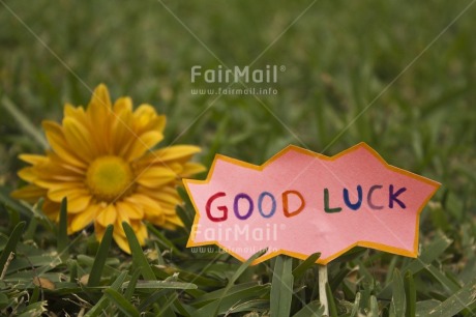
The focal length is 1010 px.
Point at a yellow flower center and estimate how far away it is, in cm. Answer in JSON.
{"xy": [109, 178], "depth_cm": 42.7}
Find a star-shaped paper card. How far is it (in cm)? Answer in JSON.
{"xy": [308, 205], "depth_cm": 38.9}
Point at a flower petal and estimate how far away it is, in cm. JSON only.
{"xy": [100, 116], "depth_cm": 43.0}
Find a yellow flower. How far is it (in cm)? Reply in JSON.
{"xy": [109, 168], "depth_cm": 43.0}
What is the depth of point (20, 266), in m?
0.400
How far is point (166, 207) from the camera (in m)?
0.431
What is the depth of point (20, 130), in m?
0.527
